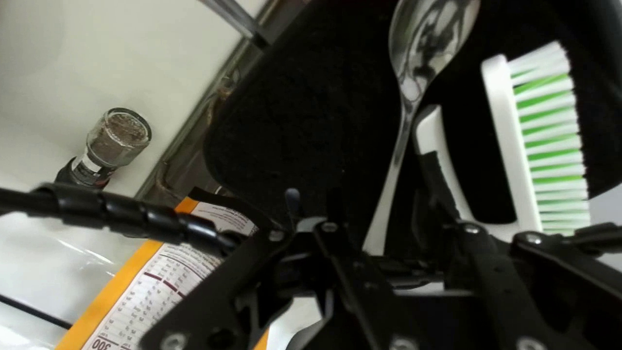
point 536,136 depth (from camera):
148 millimeters
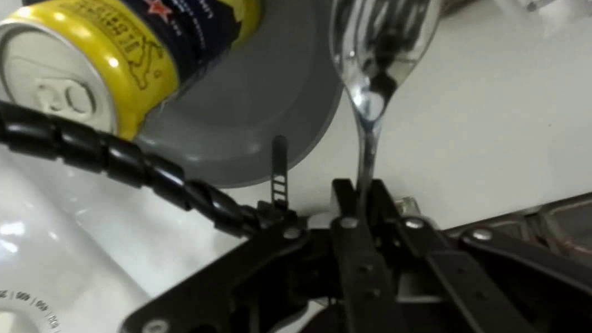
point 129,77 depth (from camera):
141 millimeters
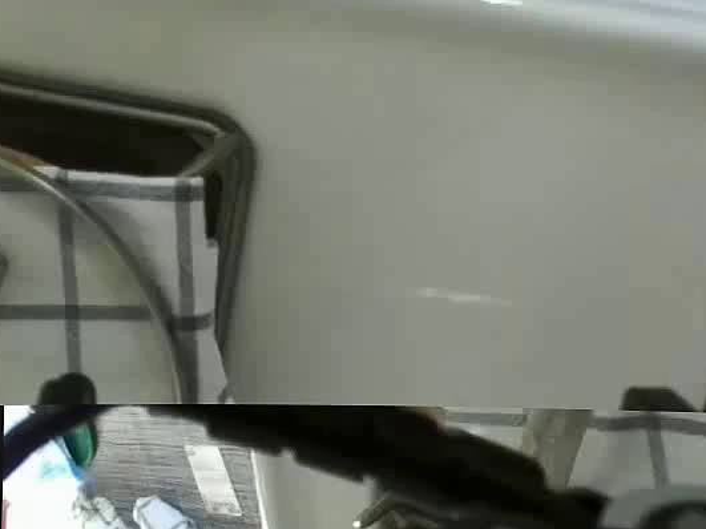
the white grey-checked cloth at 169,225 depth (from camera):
333 millimeters
